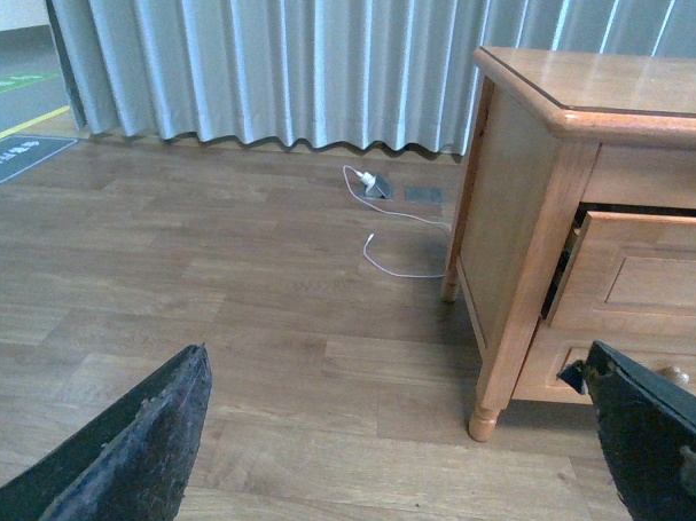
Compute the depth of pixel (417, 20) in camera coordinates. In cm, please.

159.2cm

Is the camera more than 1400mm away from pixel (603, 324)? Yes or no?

no

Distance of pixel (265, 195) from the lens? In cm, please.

148.5cm

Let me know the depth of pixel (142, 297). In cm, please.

100.0cm

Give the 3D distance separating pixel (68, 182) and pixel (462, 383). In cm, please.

143.5cm

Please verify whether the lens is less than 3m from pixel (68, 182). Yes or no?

yes

